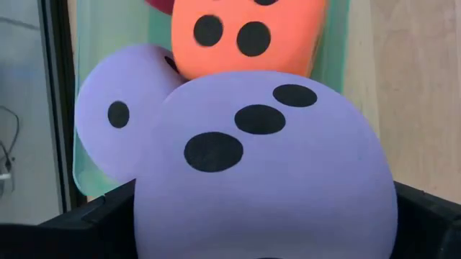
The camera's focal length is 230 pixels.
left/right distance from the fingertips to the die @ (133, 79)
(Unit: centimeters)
6.5cm left

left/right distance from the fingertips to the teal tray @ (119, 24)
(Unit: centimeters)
11.8cm left

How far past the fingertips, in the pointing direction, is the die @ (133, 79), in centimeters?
3.4cm

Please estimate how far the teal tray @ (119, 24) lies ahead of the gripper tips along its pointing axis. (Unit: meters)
0.144m

